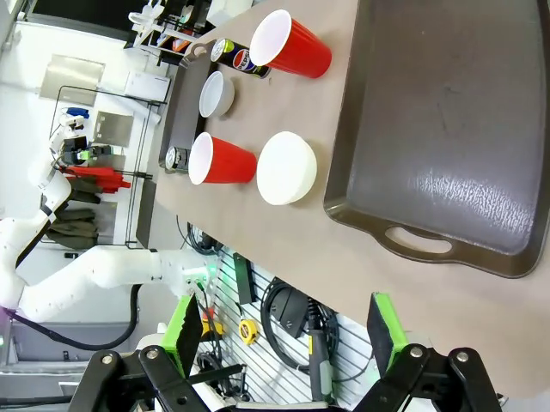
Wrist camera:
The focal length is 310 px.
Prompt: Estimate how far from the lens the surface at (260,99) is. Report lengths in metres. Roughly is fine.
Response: 0.61

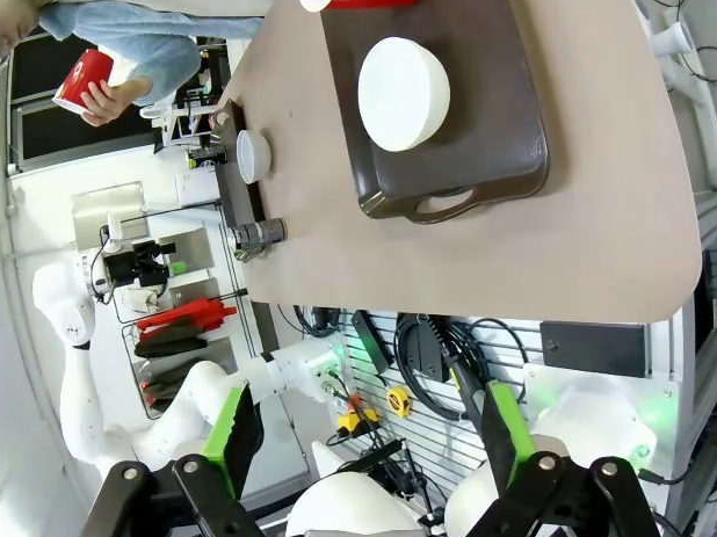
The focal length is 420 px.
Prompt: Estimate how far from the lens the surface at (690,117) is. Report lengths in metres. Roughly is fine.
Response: 0.92

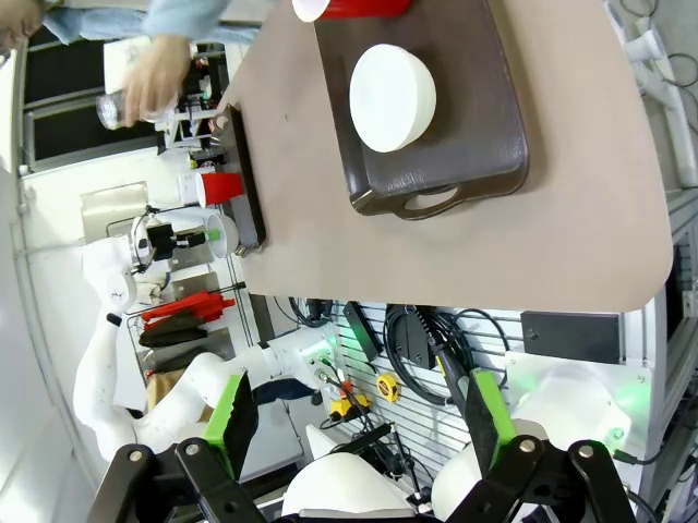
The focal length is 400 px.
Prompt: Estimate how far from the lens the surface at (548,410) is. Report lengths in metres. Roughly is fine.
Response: 0.42

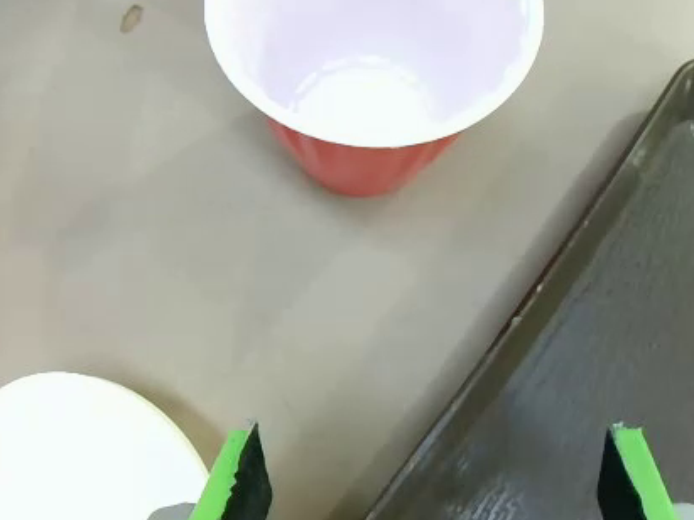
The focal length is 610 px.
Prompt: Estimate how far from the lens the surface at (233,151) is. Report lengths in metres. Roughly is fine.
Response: 0.26

